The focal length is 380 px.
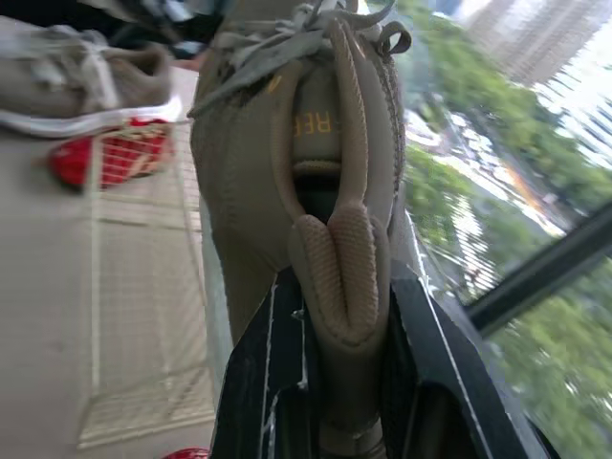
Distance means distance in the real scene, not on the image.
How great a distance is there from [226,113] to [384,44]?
0.054 meters

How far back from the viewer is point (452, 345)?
6.0cm

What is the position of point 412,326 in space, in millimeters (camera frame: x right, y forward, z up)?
(18, 62, -16)

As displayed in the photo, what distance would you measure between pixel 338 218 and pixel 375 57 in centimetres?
5.9

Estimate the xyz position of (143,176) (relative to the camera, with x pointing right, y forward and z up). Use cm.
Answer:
(-21.2, 49.4, 7.1)

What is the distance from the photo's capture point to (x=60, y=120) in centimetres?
44.0

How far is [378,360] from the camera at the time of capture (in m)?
0.066

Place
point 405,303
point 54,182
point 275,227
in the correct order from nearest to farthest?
point 405,303, point 275,227, point 54,182

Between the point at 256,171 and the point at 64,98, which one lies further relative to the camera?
the point at 64,98

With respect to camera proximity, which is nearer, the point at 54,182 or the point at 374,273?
the point at 374,273

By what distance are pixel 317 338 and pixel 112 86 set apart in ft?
1.681

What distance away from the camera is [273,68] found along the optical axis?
0.380ft

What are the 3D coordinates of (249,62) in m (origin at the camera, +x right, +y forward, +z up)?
(-0.019, 0.124, 0.056)

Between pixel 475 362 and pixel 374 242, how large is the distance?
0.085ft

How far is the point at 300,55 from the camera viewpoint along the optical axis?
11.4 centimetres

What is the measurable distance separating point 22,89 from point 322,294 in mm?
501

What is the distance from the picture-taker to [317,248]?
0.232 feet

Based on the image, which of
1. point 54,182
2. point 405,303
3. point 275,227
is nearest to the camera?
point 405,303

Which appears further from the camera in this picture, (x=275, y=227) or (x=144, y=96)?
(x=144, y=96)

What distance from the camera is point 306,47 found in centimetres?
11.4

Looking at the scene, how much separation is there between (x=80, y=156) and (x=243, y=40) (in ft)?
1.184

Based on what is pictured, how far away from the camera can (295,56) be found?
115 mm

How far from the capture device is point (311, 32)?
0.382ft
